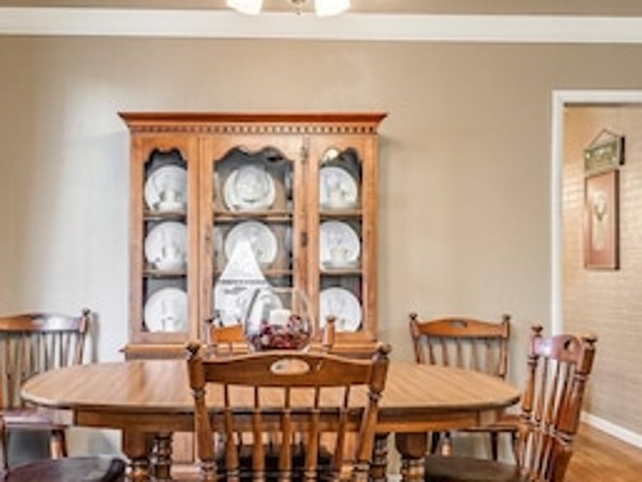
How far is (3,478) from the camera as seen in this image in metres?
2.46

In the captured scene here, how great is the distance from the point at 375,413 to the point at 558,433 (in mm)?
756

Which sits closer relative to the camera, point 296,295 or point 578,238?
point 296,295

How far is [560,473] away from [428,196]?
213 centimetres

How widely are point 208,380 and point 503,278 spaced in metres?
2.78

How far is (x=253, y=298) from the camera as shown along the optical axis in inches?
158

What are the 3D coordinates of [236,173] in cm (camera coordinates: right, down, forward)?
(-43, -33, 411)

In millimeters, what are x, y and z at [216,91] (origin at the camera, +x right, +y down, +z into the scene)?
(-552, -766, 4285)

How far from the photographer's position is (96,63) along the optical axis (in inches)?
166

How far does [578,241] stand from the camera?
6.73 m

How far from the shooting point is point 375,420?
2138mm

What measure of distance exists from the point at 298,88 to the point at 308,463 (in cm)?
267

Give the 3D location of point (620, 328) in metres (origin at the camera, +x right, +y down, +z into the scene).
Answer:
(2.06, 0.62, 5.91)

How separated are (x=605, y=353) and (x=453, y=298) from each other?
2.29 m

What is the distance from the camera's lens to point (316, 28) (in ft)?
14.3

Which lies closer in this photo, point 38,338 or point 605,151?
point 38,338

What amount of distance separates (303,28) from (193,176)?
1.02 meters

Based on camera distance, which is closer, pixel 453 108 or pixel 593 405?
pixel 453 108

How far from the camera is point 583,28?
4.57 m

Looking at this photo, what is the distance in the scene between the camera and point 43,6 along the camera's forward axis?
419cm

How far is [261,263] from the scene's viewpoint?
4.06m
